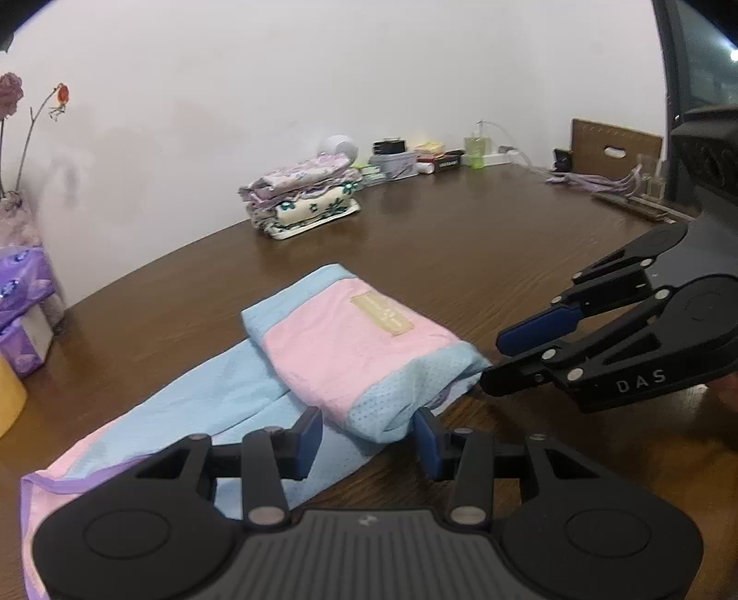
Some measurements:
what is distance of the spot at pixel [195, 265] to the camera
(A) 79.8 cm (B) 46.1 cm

B

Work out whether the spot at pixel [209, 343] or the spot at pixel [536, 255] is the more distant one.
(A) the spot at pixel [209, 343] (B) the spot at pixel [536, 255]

B

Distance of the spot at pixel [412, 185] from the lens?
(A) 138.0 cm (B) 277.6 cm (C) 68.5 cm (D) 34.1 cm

C

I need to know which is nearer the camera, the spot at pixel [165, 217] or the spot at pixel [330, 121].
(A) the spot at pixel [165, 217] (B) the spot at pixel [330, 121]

A

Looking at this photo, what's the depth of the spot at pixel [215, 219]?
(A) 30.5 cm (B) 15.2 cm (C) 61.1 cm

C

